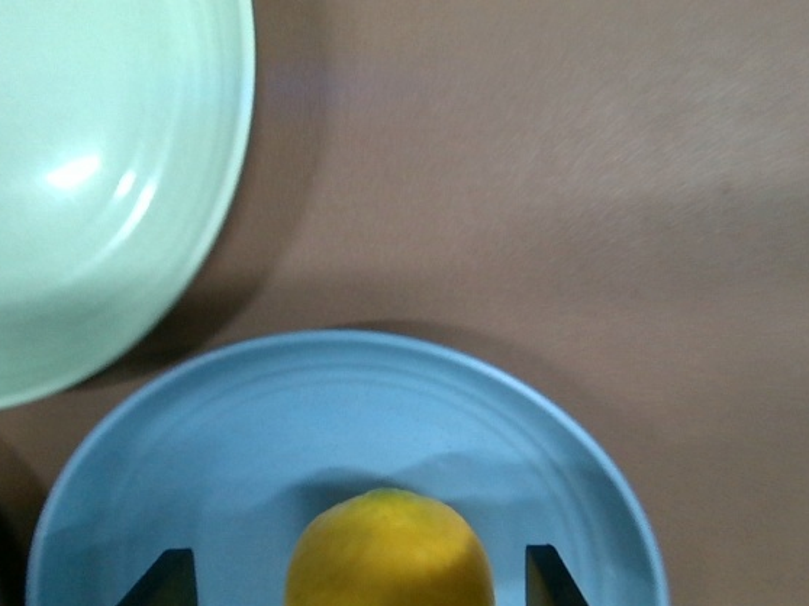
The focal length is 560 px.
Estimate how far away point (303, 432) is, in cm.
17.9
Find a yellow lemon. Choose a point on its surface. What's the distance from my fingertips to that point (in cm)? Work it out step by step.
Where the fingertips would meet: at (362, 554), depth ≈ 16.4 cm
Yellow lemon: at (390, 595), depth ≈ 13.8 cm
Ahead = object depth - fingertip depth = 13.8 - 16.4 = -2.6 cm
Right of the fingertips ≈ 0.9 cm
Down from the fingertips ≈ 0.1 cm
Straight-line distance = sqrt(ahead^2 + right^2 + down^2) = sqrt((-2.6)^2 + 0.9^2 + 0.1^2) = 2.8 cm
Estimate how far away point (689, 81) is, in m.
0.16
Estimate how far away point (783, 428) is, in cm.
18.2
